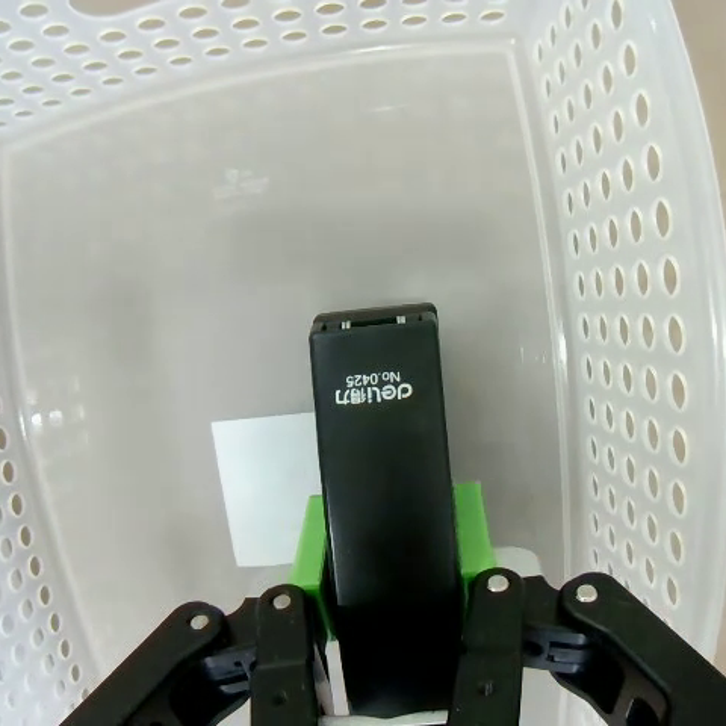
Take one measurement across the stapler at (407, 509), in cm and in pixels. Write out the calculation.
True span ≈ 2.7 cm
Opposite edges: (325, 517), (454, 505)
Span in the image = sqrt((454 - 325)^2 + (517 - 505)^2) = 130 px
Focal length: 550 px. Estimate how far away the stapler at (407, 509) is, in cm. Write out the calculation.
Distance = focal length * true span / span in the image = 550 * 2.7 / 130 = 11.4 cm
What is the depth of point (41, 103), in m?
0.142
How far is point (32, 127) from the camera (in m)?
0.154
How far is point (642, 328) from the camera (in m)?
0.114
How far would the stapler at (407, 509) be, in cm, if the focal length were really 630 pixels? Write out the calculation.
Distance = focal length * true span / span in the image = 630 * 2.7 / 130 = 13.1 cm
